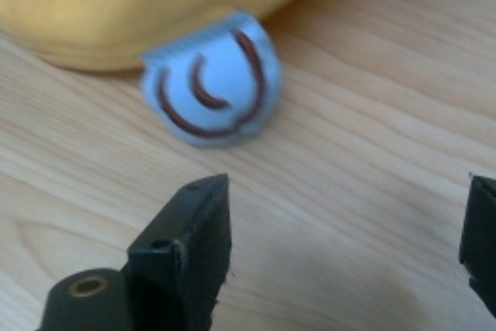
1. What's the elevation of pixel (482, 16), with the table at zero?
0.0 cm
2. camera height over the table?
12.4 cm
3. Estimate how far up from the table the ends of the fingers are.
2.1 cm
